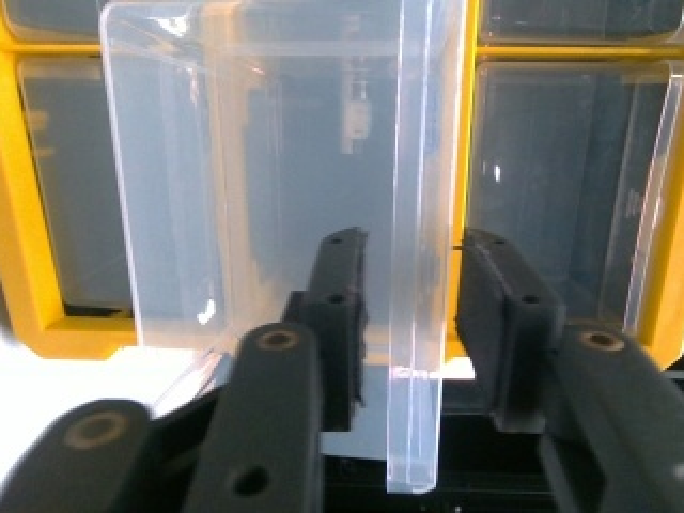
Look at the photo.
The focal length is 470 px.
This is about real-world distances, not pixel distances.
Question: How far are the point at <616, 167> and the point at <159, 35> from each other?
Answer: about 18.2 cm

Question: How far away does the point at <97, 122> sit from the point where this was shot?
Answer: about 20.5 cm

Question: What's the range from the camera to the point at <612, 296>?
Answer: about 20.6 cm

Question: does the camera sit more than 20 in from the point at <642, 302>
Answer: nope

